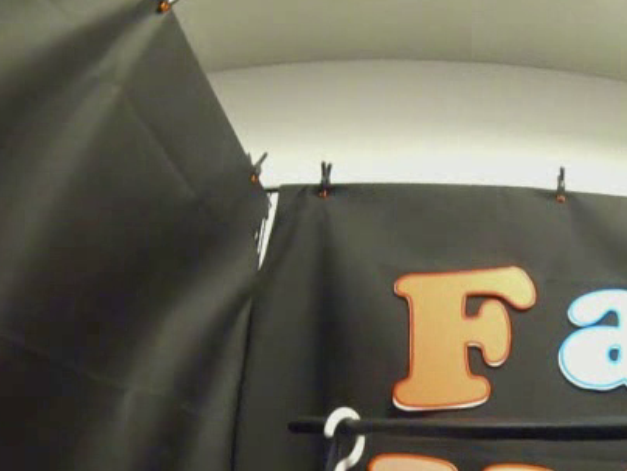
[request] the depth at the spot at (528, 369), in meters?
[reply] Approximately 0.780 meters.
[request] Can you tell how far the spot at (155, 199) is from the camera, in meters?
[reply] Maybe 0.814 meters.
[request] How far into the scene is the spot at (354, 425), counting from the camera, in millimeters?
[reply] 418 millimeters or so.
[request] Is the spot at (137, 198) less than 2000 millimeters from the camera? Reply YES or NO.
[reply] YES
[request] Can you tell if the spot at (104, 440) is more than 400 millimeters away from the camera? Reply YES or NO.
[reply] YES
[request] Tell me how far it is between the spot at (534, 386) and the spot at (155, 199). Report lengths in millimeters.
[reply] They're about 744 millimeters apart.
